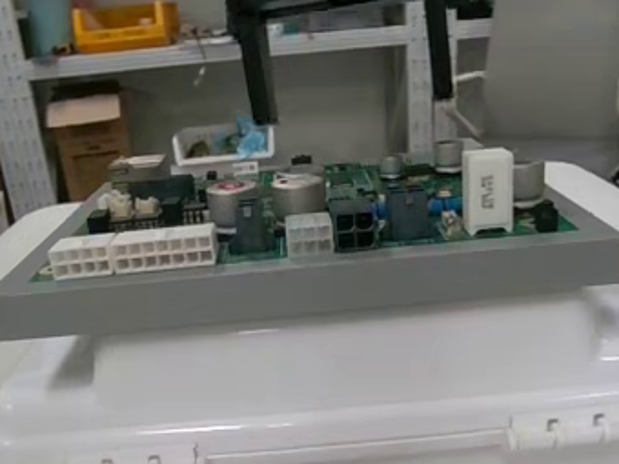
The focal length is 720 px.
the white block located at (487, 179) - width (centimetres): 1.5
